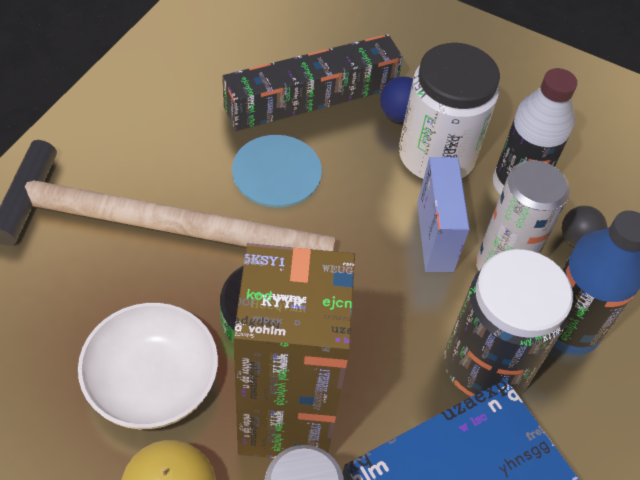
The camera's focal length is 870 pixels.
### What's the camera's distance to the bottle at (539,125) (cm)? Just the number.
79.7

### At what distance from the camera does the jar at (449,107) appear (cm)? Just the number.
80.3

### Need to know if the box at (310,81) is further from the camera than the spot at pixel (303,399).
yes

### How far into the scene is the ball at (396,98), counting from the camera (cm)? Just the number.
90.0

